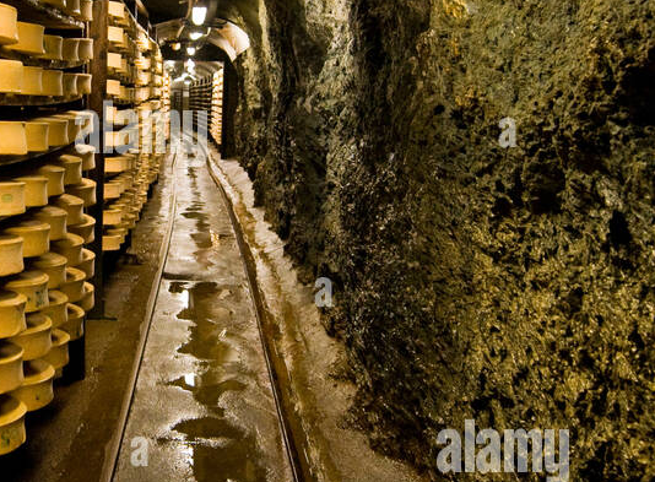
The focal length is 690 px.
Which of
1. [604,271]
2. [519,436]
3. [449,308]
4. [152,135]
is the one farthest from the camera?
[152,135]

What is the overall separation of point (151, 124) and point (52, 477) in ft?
33.2

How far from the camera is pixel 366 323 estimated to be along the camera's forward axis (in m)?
5.45

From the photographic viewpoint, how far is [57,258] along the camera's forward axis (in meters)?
3.93

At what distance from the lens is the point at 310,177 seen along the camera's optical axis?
8.90 metres

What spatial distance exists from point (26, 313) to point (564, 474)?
258 centimetres

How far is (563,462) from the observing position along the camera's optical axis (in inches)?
112

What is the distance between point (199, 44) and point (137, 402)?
22625mm

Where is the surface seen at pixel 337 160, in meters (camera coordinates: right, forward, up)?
(0.04, 7.18, 0.83)

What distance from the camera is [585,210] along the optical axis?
2.78 m

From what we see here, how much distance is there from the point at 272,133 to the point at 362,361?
8054 mm

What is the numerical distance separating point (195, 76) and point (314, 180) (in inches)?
1423

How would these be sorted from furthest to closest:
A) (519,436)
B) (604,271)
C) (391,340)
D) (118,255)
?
(118,255), (391,340), (519,436), (604,271)

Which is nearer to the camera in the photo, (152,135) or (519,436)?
(519,436)

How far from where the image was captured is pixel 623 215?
2.55m

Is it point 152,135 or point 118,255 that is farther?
point 152,135

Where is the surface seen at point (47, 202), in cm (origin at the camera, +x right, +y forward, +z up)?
(-174, 402, 23)

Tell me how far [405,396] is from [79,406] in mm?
2318

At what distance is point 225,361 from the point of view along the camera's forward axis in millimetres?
6630

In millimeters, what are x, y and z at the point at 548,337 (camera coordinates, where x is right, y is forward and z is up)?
(781, 2966, -353)

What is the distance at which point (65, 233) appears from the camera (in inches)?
171

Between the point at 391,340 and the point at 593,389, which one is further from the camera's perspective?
the point at 391,340

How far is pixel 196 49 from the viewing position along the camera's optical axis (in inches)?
1106
